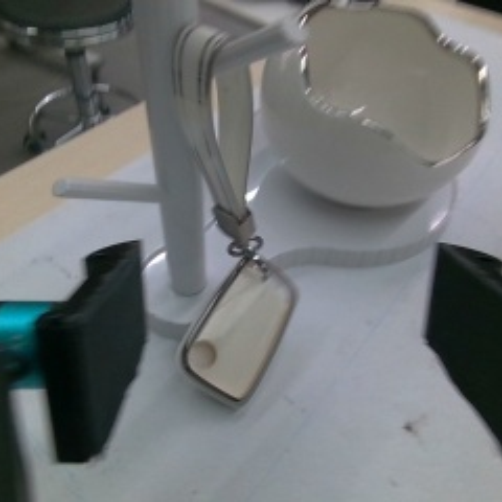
<question>The silver pendant at [239, 331] — real length? Measure in m.</question>
<answer>0.066 m</answer>
<question>For my lab report, what is the width of the silver pendant at [239, 331]? Measure in m.</question>
<answer>0.041 m</answer>
<question>the silver pendant at [239, 331] vs the white post at [172, 157], which is further away</question>
<answer>the silver pendant</answer>
